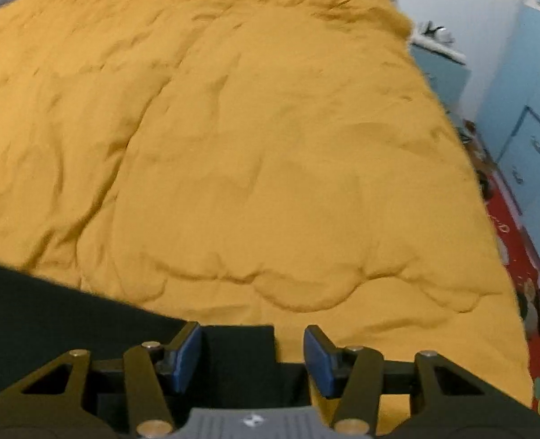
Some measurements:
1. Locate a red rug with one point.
[514, 237]
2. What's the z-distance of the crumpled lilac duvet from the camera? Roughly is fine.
I don't see a crumpled lilac duvet.
